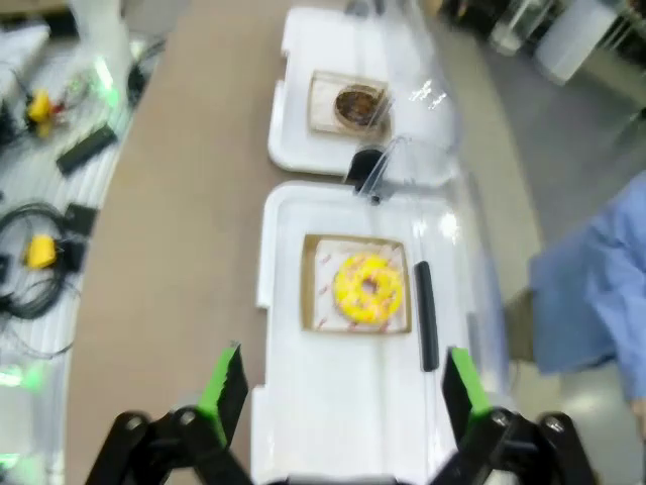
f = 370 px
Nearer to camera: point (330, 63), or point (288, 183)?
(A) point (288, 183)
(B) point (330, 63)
(A)
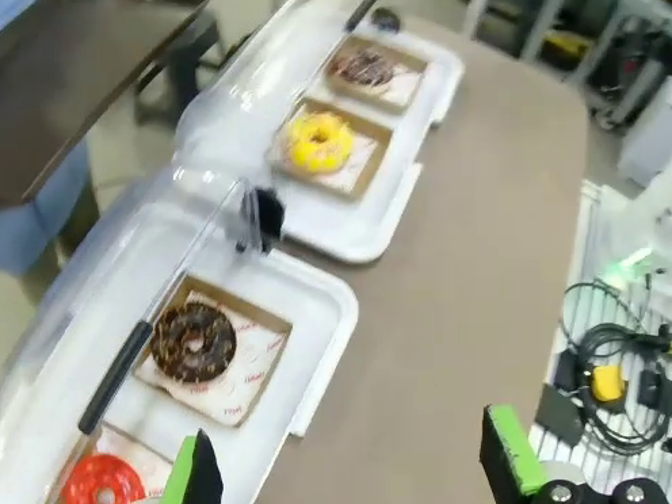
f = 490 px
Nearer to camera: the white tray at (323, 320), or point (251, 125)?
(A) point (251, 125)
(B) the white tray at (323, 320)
(A)
